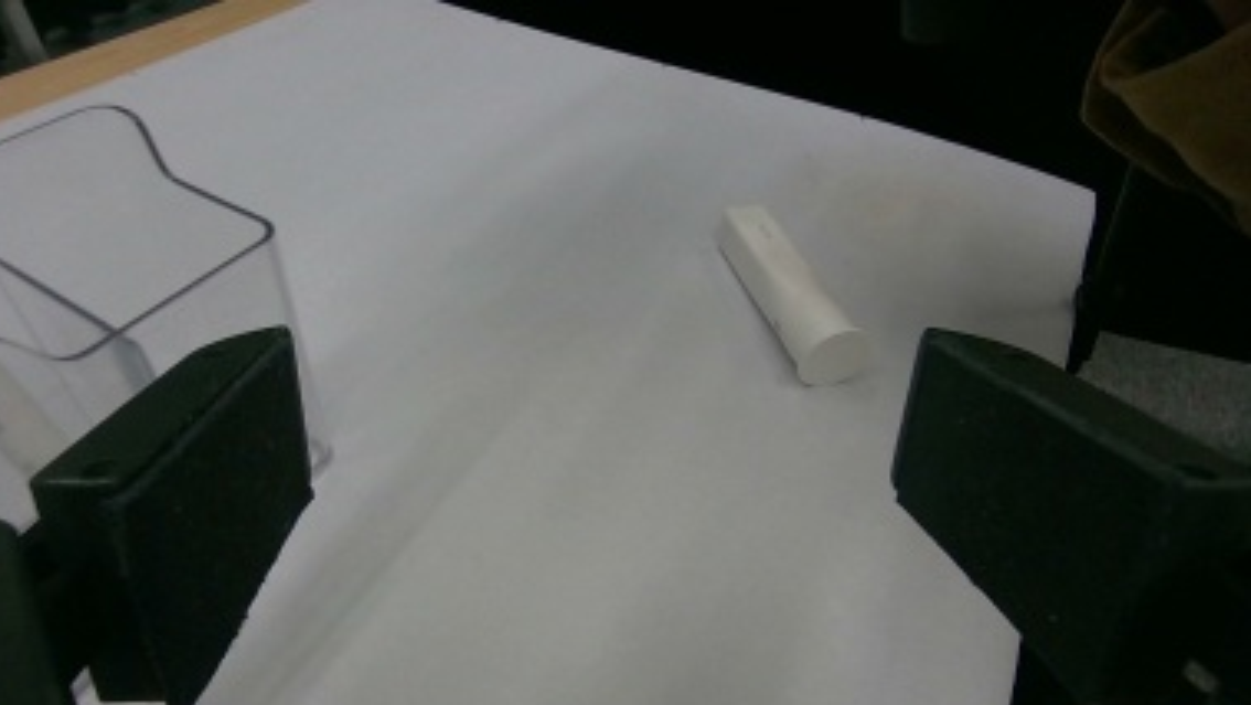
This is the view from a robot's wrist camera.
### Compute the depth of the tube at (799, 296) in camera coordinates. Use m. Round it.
0.26 m

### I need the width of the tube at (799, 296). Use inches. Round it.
1 in

